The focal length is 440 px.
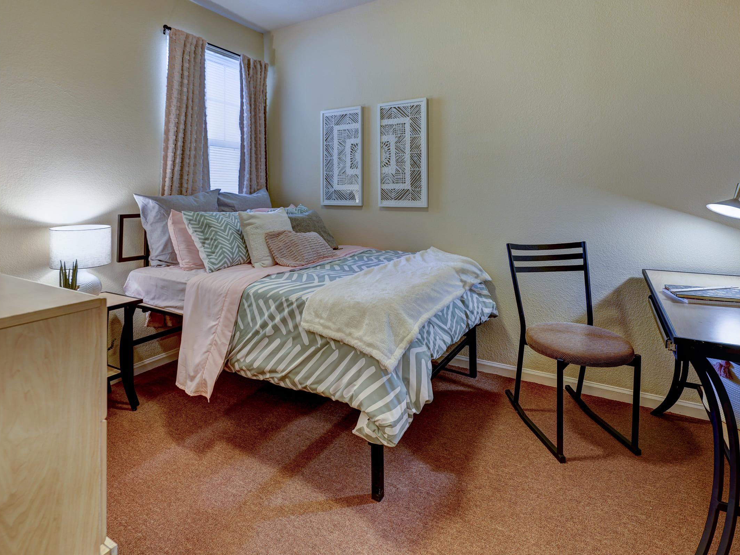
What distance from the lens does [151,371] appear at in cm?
293

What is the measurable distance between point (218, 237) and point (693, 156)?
8.63 feet

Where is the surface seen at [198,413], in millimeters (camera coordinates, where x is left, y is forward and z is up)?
(931, 2338, -741)

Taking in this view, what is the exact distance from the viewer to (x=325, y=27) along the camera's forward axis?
3.39 m

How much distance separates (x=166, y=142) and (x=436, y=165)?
185cm

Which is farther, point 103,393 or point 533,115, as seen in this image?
point 533,115

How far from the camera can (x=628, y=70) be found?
2.46 meters

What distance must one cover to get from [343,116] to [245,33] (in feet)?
3.64

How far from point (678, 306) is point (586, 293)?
890mm

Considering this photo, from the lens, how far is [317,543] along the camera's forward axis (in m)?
1.47

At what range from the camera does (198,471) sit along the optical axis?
6.03 ft

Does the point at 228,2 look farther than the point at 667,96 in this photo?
Yes

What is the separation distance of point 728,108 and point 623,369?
1.48 m

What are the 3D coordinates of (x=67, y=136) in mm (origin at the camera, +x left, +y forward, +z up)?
(1707, 2402, 794)

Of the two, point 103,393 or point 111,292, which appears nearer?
point 103,393

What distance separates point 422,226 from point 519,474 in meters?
1.78

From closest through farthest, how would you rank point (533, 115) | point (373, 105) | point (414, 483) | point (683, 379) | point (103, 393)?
point (103, 393) < point (414, 483) < point (683, 379) < point (533, 115) < point (373, 105)

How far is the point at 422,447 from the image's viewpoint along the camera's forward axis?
2.07m

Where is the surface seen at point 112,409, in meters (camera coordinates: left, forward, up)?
(1.41, 2.34, -0.72)

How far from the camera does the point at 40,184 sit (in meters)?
2.31

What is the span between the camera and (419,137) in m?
3.05

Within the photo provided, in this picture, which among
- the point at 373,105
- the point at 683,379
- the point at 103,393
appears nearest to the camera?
the point at 103,393

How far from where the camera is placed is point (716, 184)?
7.65 ft
